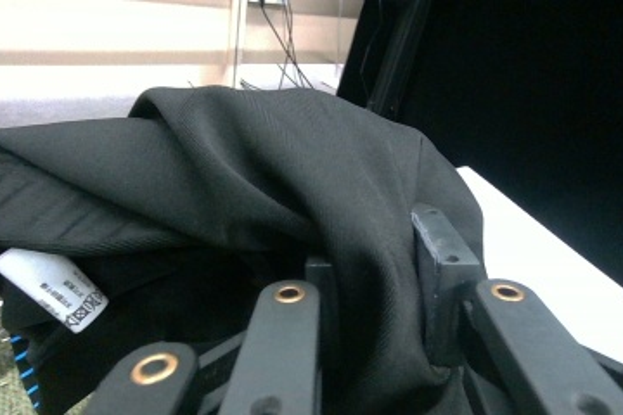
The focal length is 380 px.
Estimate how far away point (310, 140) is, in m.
0.094
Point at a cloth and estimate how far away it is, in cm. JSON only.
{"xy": [263, 165], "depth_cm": 9.1}
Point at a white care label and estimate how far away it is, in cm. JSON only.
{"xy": [52, 287], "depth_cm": 9.6}
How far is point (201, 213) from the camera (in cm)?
9.3
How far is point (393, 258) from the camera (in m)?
0.086
